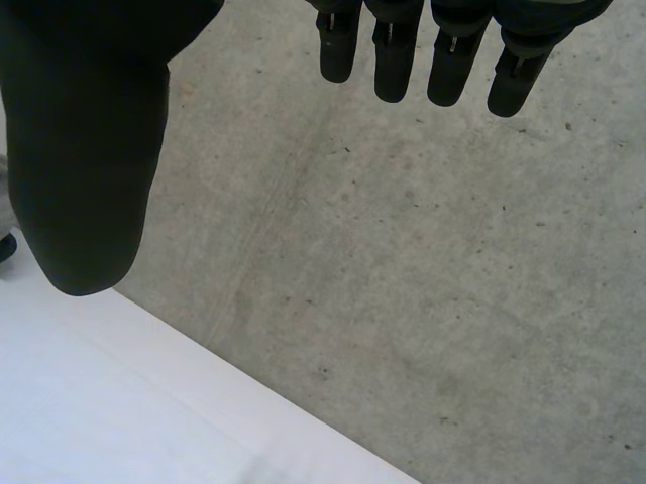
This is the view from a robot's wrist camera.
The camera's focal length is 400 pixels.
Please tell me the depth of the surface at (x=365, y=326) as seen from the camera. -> 65.4cm
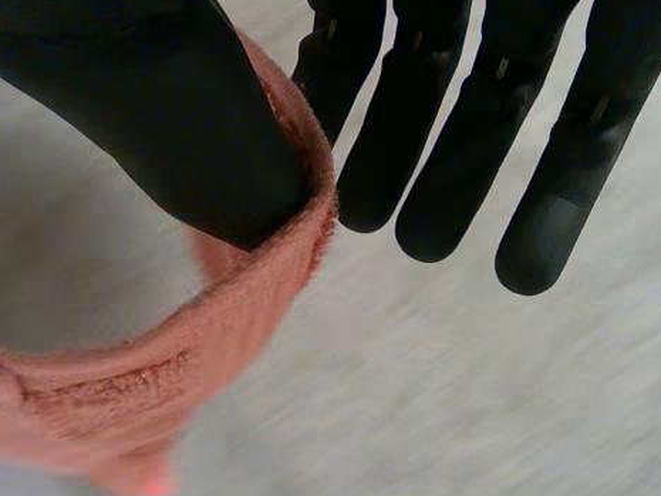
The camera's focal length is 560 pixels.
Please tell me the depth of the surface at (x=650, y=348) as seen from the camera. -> 54.5cm
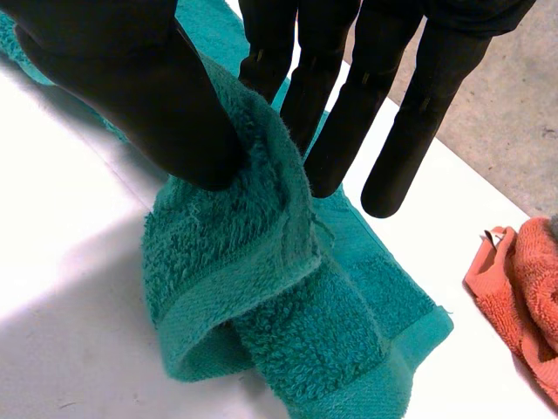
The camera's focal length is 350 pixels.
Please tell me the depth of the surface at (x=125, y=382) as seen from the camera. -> 11.2cm
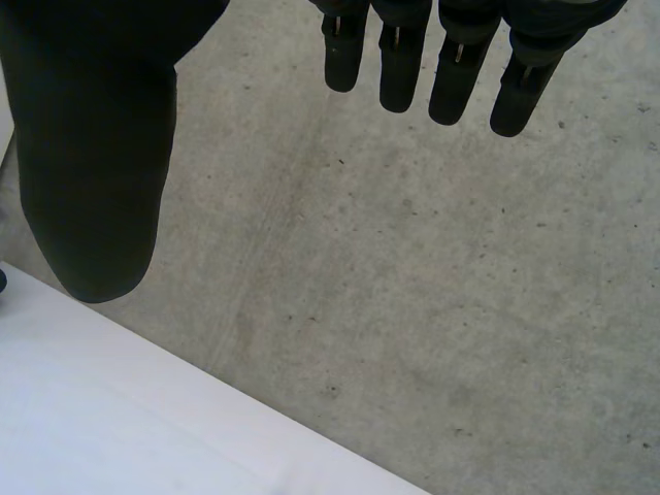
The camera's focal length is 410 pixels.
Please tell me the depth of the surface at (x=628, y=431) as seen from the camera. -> 57.1cm
